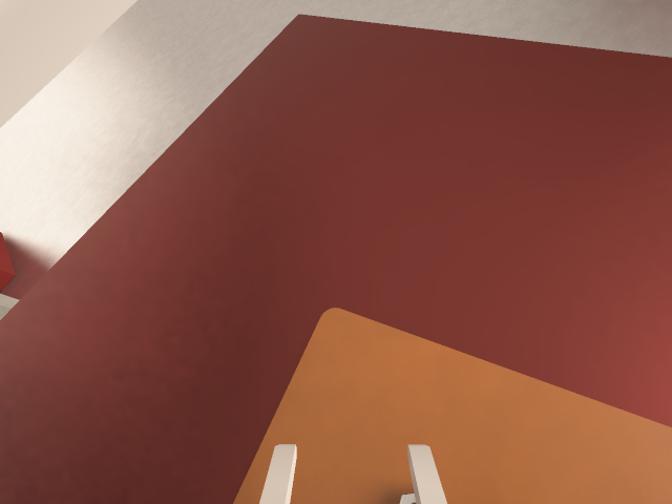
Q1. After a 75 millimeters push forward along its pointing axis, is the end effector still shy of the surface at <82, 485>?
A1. Yes.

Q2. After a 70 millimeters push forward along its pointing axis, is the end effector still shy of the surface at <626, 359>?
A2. Yes.

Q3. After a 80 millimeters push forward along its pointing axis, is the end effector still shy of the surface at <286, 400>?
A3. Yes.

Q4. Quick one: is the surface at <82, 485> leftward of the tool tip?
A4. Yes.

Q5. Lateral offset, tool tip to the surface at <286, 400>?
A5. 5.1 centimeters to the left.

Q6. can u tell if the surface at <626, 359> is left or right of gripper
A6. Right.

